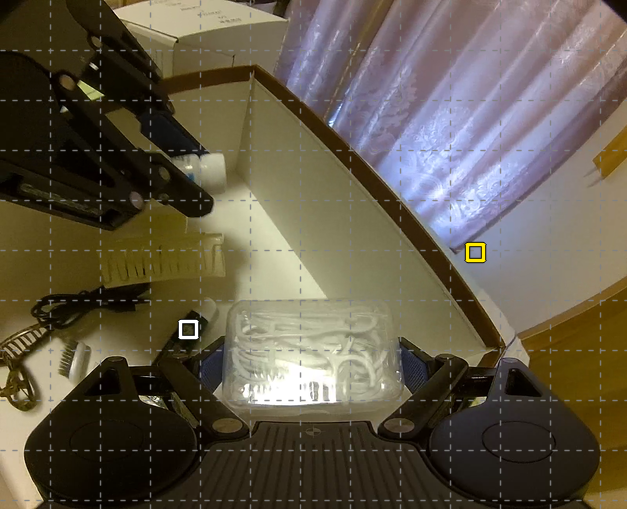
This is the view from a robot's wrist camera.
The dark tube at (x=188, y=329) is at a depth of 0.18 m.
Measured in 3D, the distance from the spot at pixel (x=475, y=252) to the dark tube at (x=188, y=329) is 1.10 m.
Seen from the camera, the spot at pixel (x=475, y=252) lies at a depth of 1.02 m.
